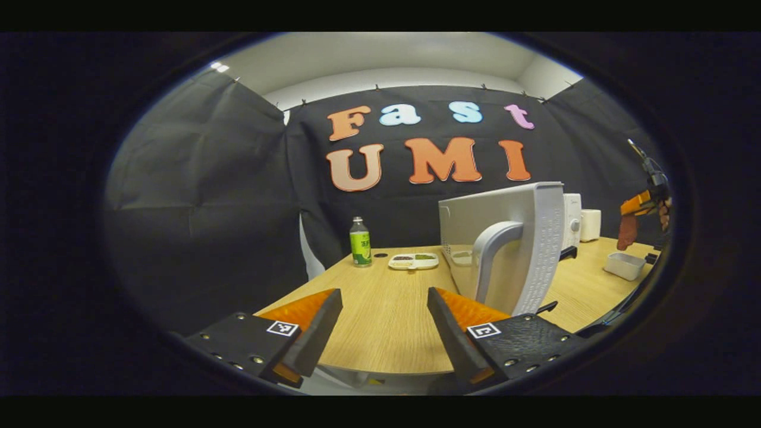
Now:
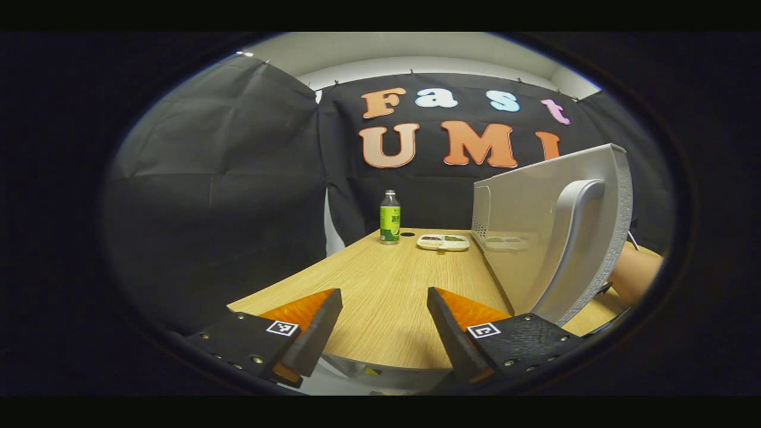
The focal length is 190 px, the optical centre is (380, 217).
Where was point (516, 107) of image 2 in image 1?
[479, 117]
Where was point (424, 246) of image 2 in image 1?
[395, 267]
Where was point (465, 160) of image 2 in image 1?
[430, 178]
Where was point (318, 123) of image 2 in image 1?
[287, 147]
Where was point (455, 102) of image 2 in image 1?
[418, 118]
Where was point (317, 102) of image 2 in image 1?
[285, 124]
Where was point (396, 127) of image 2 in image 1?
[361, 149]
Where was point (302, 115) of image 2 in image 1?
[271, 139]
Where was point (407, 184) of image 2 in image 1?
[376, 206]
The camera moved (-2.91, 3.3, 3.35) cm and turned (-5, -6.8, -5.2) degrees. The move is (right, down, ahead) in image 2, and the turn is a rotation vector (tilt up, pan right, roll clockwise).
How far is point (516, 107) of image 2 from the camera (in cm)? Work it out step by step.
In image 1: (479, 117)
Lens distortion: too large to triangulate
Depth by eye ≈ 64.1 cm
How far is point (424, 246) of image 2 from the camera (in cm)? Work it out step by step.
In image 1: (395, 267)
Lens distortion: too large to triangulate
Depth by eye ≈ 54.9 cm
